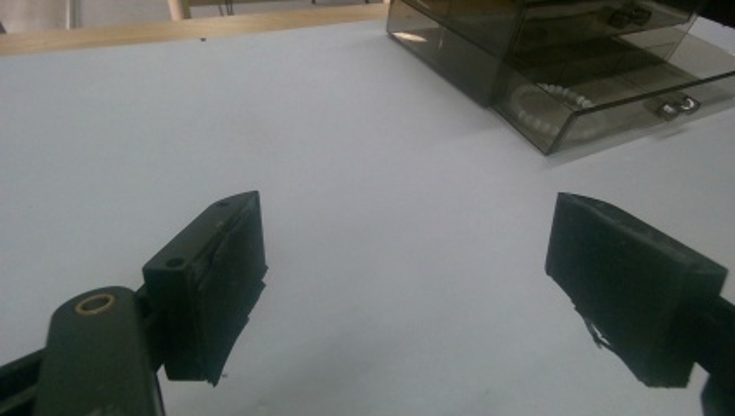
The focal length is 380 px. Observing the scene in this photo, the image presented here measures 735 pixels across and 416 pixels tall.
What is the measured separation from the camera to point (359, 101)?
0.836 ft

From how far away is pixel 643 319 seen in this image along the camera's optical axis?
0.233 feet

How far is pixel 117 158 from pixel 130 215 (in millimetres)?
45

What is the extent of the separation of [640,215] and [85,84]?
33.9 cm

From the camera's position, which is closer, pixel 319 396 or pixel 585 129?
pixel 319 396

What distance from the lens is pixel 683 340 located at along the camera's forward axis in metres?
0.067

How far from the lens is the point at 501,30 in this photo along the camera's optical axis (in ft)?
0.757

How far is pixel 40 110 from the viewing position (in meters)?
0.214

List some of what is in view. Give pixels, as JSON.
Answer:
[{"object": "beaded bracelet", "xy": [555, 99]}]

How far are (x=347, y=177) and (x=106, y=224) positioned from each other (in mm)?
111

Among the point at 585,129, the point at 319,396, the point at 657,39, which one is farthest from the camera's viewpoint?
the point at 657,39

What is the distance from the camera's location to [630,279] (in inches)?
2.91

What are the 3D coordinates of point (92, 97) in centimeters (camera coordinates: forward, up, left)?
(22.7, 6.7, 16.8)

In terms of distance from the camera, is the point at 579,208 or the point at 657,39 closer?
the point at 579,208

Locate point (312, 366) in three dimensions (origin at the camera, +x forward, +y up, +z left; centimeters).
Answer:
(12.7, -5.3, 1.8)

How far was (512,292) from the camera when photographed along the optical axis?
15.6 cm

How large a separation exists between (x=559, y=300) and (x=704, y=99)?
0.246 meters

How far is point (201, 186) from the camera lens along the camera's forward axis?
18.2cm
